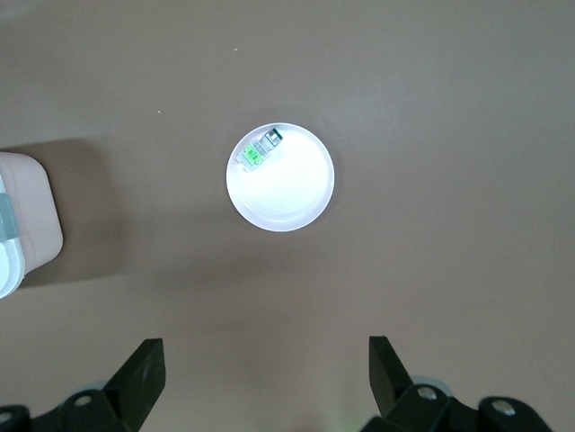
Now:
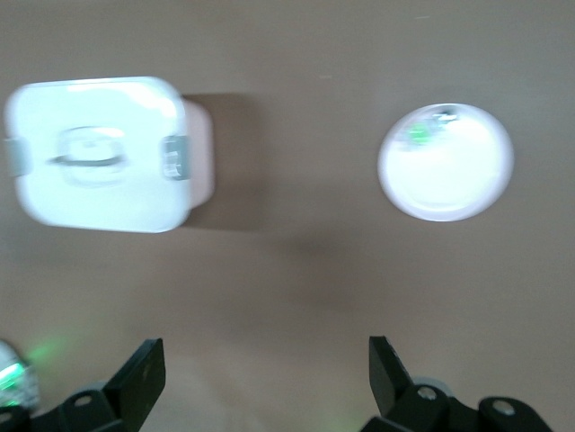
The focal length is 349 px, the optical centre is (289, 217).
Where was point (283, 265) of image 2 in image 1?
[156, 303]
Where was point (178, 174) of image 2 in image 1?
[2, 235]
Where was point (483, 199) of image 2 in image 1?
[322, 203]
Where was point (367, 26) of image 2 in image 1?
[187, 61]
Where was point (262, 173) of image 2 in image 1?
[115, 214]
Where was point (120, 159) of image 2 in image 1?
out of view
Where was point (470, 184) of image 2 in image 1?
[308, 192]
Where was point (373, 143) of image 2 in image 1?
[216, 168]
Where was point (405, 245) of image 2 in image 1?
[266, 258]
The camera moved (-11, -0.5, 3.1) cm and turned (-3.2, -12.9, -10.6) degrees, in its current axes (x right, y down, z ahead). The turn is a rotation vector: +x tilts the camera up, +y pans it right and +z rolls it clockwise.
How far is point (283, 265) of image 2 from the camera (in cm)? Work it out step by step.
Same point in image 1: (156, 303)
Lens distortion: small
Corrected for the turn = (156, 303) rotated by (3.2, 12.9, 10.6) degrees = (230, 261)
Parallax in x = 230 - 283 = -53 px
Pixels from centre = 230 - 289 = -59 px
Depth = (focal length * move right - pixels from centre * move ahead) / parallax = (349 * (-11) - (-59) * 3.1) / (-53) = (-3839 - (-182.9)) / (-53) = -3656.1 / (-53) = 69.0 cm
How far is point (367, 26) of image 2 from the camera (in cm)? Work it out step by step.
Same point in image 1: (187, 61)
Lens distortion: small
Corrected for the turn = (187, 61) rotated by (3.2, 12.9, 10.6) degrees = (298, 33)
Parallax in x = 298 - 367 = -69 px
Pixels from centre = 298 - 289 = 9 px
Depth = (focal length * move right - pixels from centre * move ahead) / parallax = (349 * (-11) - 9 * 3.1) / (-69) = (-3839 - 27.9) / (-69) = -3866.9 / (-69) = 56.0 cm
